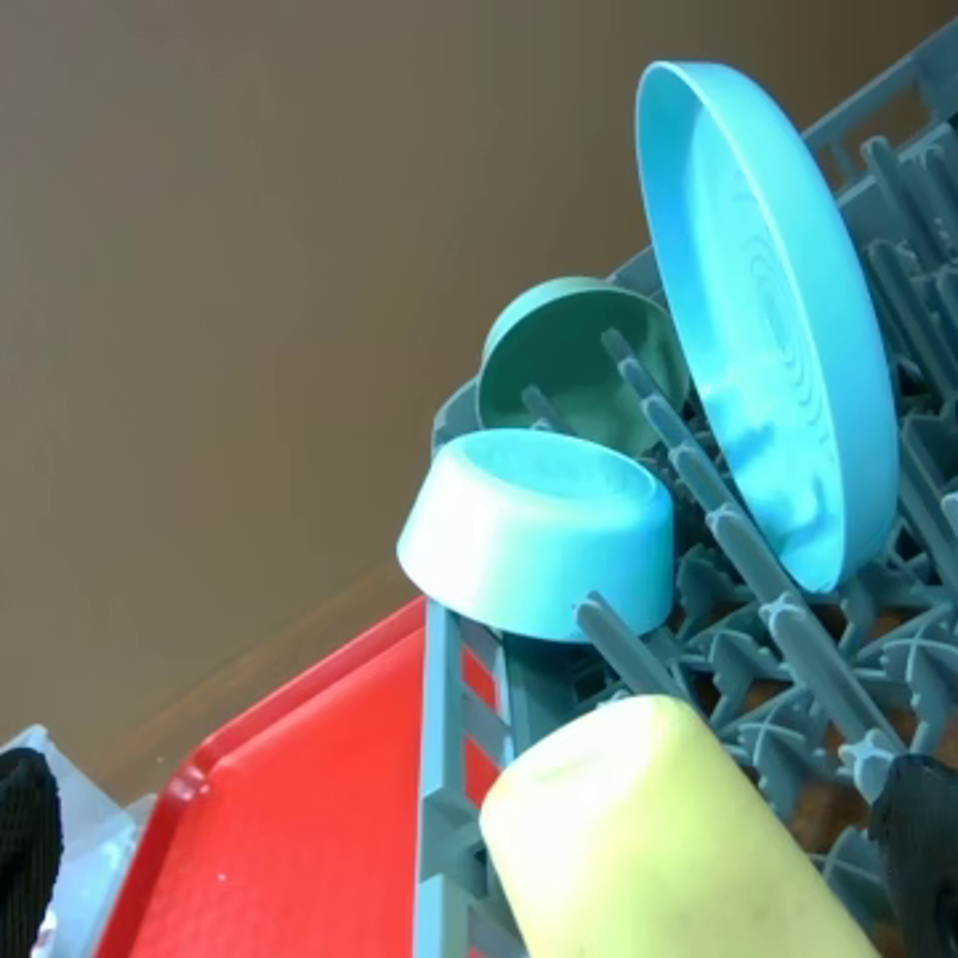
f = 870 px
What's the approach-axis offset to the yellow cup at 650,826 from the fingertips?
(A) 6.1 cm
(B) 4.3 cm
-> (A) 6.1 cm
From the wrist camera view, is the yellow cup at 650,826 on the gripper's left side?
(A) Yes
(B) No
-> (B) No
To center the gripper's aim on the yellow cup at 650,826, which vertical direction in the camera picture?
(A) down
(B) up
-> (A) down
